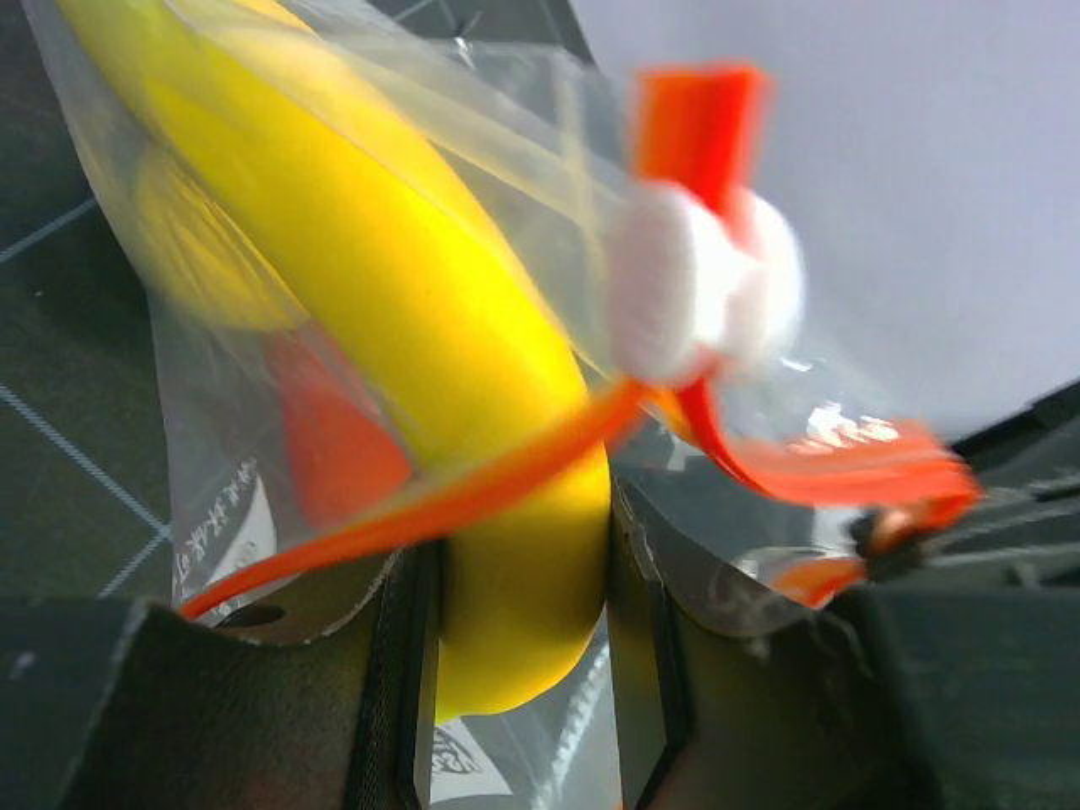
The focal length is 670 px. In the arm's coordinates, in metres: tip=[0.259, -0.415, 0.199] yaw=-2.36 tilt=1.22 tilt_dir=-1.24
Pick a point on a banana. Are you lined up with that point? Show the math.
Banana: pixel (395, 260)
Going straight down, the gripper lands at: (182, 491)
Gap right in the picture: about -0.055 m (measured parallel to the ground, though from here the point appears right of the landing spot)
Gap up in the picture: about 0.034 m
Picture right, in the arm's axes = (cos(yaw), sin(yaw)) = (cos(-2.36), sin(-2.36)) = (-0.710, -0.704)
Picture up, in the arm's axes = (-sin(yaw), cos(yaw)) = (0.704, -0.710)
Move = gap right * picture right + gap up * picture up = -0.055 * (-0.710, -0.704) + 0.034 * (0.704, -0.710) = (0.063, 0.015) m
Target = tip + move = (0.259, -0.415) + (0.063, 0.015) = (0.322, -0.400) m
Distance to move = sqrt(0.063^2 + 0.015^2) = 0.065 m
Lined up (within 0.02 m)? 0.065 >= 0.02, so no
